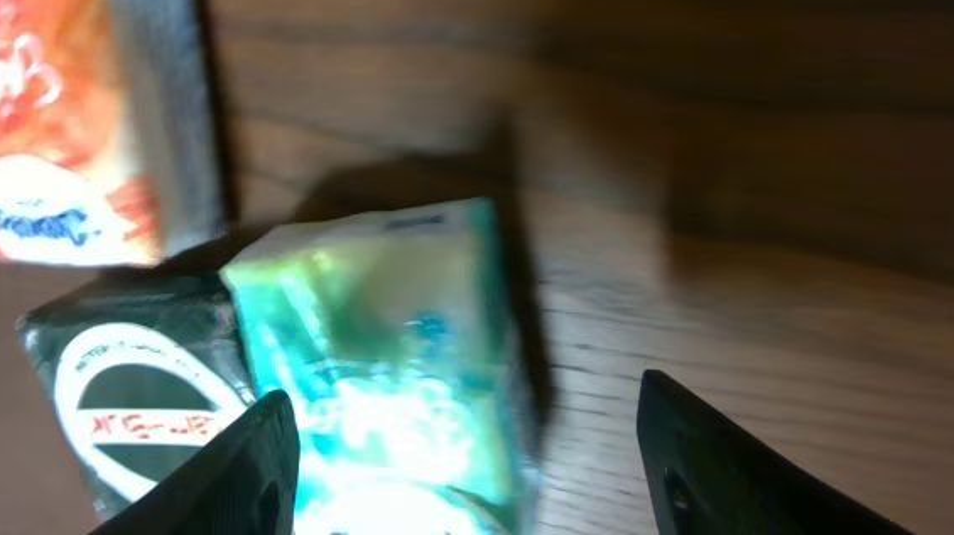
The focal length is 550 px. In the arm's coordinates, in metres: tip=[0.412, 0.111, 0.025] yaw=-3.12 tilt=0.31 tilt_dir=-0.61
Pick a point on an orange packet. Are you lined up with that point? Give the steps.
Orange packet: pixel (58, 26)
Spot straight below the gripper: (462, 406)
Gap right in the image: about -0.077 m
Gap up in the image: about 0.069 m
Image right, in the arm's axes = (cos(yaw), sin(yaw)) = (cos(-3.12), sin(-3.12)) = (-1.000, -0.022)
Image up, in the arm's axes = (-sin(yaw), cos(yaw)) = (0.022, -1.000)
Move = gap right * image right + gap up * image up = -0.077 * (-1.000, -0.022) + 0.069 * (0.022, -1.000) = (0.079, -0.067) m
Goal = tip + move = (0.412, 0.111) + (0.079, -0.067) = (0.491, 0.044) m
Distance to move = sqrt(0.079^2 + (-0.067)^2) = 0.104 m
Lined up (within 0.02 m)? 0.104 >= 0.02, so no
